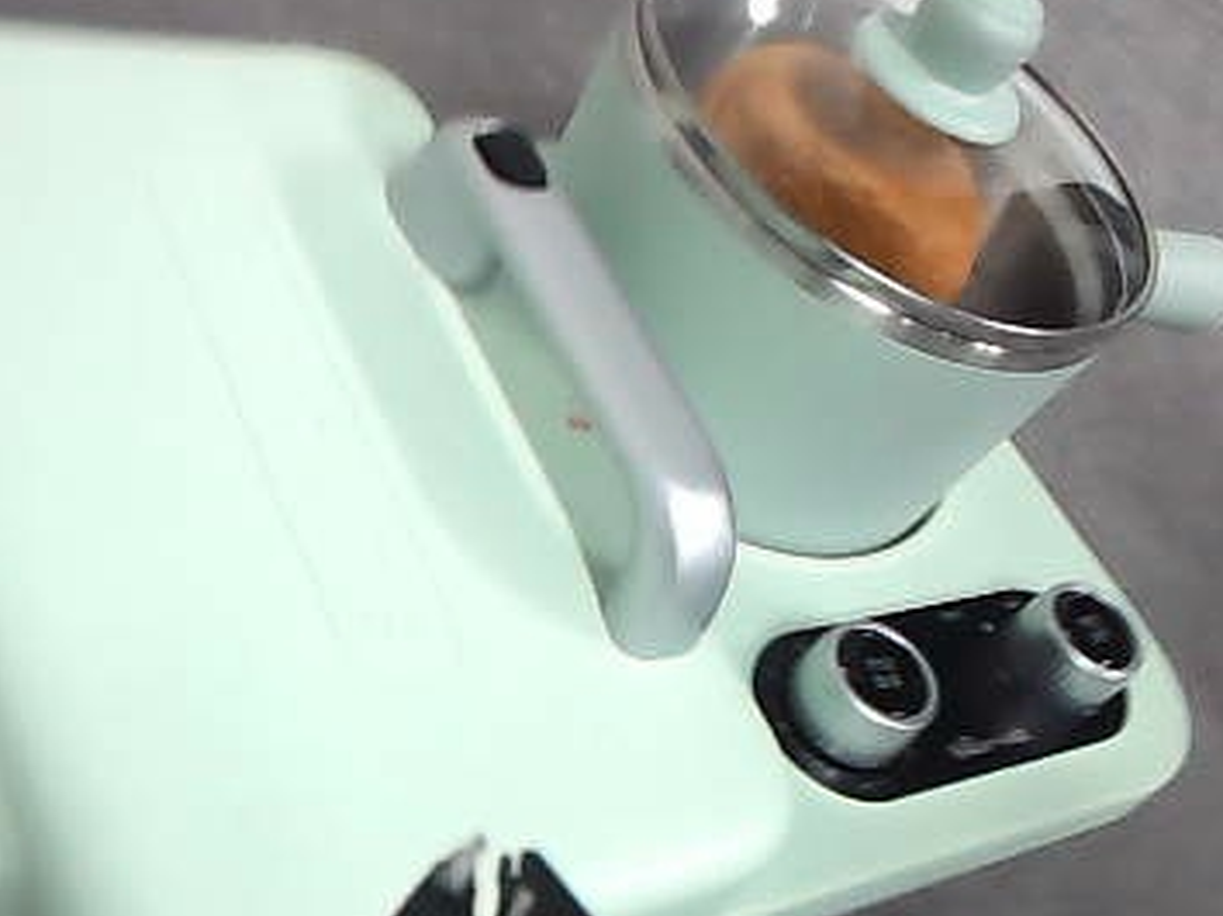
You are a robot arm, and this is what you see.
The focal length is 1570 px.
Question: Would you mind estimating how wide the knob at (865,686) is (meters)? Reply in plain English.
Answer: Just about 0.034 meters.

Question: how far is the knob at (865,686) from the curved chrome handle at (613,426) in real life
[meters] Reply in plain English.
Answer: They're about 0.103 meters apart.

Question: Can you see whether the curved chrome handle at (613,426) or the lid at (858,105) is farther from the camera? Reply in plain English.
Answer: That would be the lid.

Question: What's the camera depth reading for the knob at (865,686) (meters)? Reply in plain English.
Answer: It's 0.390 meters away.

